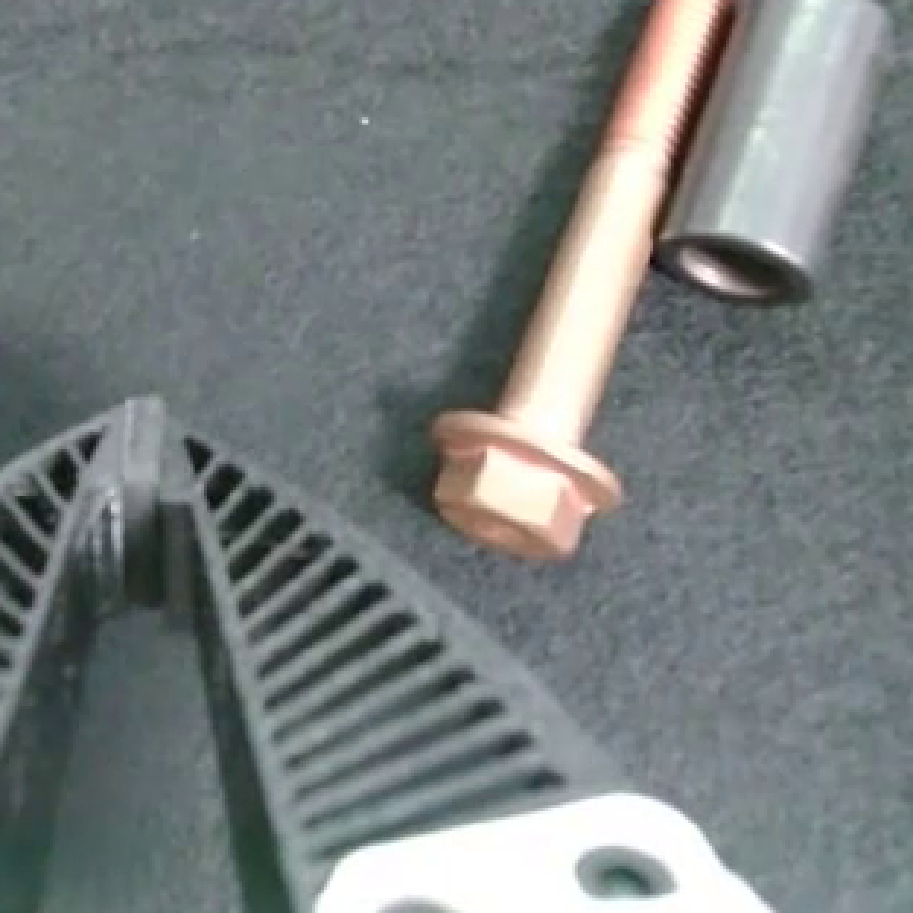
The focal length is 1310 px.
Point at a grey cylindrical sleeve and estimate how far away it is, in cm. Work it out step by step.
Pixel: (771, 144)
Edge pixels: (701, 111), (855, 165)
Apparent span = sqrt((855 - 701)^2 + (165 - 111)^2) = 163 px
Real span: about 1.7 cm
Depth = focal length * real span / apparent span = 1310 * 1.7 / 163 = 13.7 cm
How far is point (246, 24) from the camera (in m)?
0.171
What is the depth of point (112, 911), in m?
0.138
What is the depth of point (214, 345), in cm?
15.7
